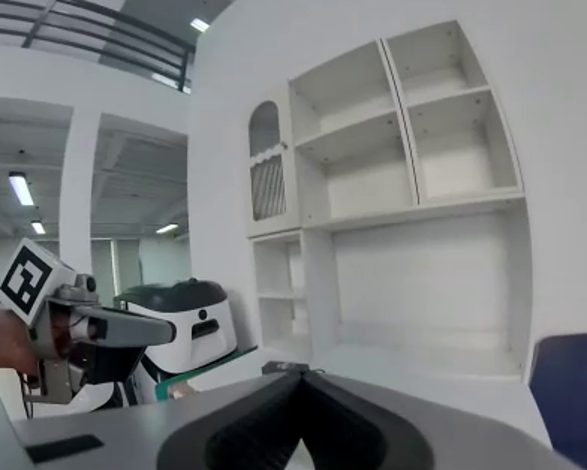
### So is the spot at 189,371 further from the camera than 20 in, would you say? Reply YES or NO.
YES.

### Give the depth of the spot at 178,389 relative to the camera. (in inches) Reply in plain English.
From the look of it, the spot at 178,389 is 27.6 in from the camera.

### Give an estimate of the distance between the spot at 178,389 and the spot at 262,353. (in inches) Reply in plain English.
The distance from the spot at 178,389 to the spot at 262,353 is 14.6 in.

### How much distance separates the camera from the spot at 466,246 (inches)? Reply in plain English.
The distance from the camera to the spot at 466,246 comes out to 26.9 in.

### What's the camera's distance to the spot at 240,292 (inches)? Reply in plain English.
The range from the camera to the spot at 240,292 is 55.1 in.

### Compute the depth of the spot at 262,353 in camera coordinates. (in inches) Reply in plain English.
The camera sees the spot at 262,353 at a depth of 34.7 in.

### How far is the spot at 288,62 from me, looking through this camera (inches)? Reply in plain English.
The camera depth at the spot at 288,62 is 48.7 in.

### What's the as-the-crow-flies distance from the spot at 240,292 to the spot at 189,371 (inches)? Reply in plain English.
The Euclidean distance from the spot at 240,292 to the spot at 189,371 measures 23.3 in.

